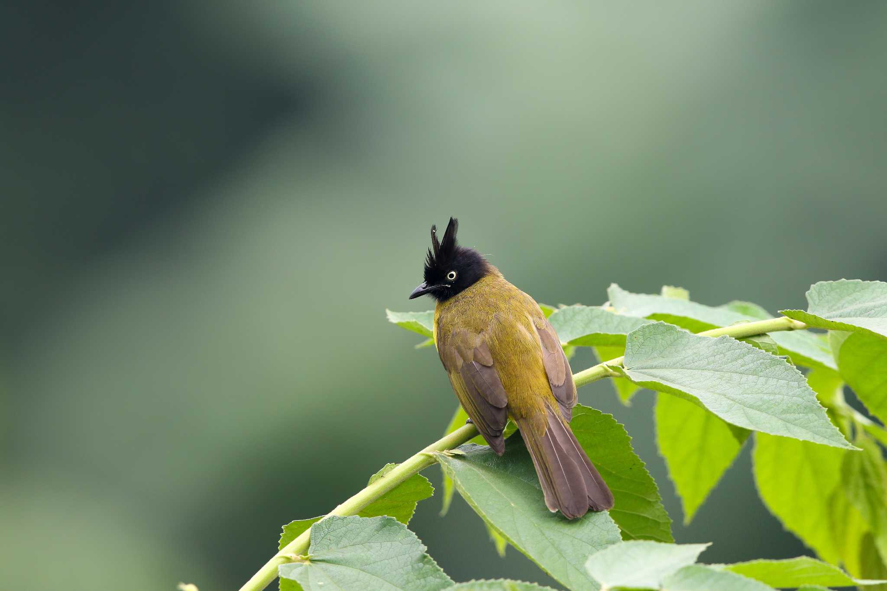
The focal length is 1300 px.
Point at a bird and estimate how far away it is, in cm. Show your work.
Pixel: (508, 369)
Edge pixels: (431, 227), (588, 509)
Size in pixels = √((588 − 431)² + (509 − 227)²) = 323 px
Physical size ≈ 17.5 cm
Distance = focal length × physical size / size in pixels = 1300 × 17.5 / 323 = 70.4 cm
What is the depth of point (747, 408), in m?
0.53
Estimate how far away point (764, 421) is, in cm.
52.1
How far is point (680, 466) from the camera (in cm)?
72.3
